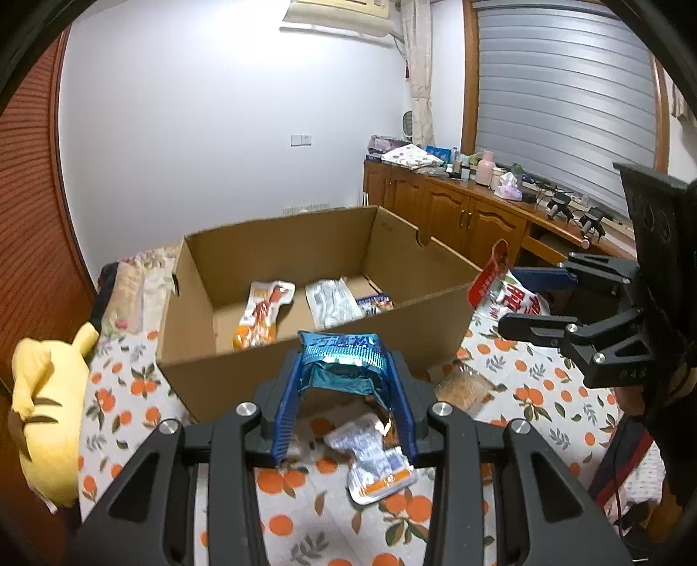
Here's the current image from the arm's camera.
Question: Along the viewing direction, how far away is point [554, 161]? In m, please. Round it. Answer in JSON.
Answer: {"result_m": 1.15}

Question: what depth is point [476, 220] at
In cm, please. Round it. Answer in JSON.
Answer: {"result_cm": 137}

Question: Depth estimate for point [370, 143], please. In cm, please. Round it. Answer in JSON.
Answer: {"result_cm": 208}

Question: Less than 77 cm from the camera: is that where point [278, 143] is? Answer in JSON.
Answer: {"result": false}

